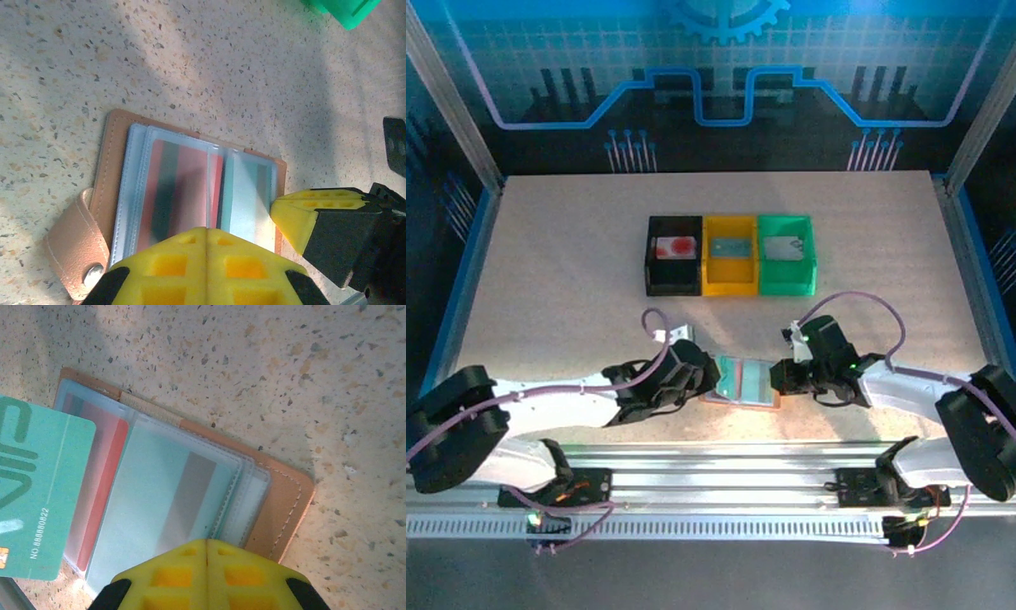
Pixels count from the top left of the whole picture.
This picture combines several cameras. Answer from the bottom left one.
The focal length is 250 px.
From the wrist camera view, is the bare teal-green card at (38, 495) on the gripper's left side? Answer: yes
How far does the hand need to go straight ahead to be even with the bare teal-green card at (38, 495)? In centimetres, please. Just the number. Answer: 2.9
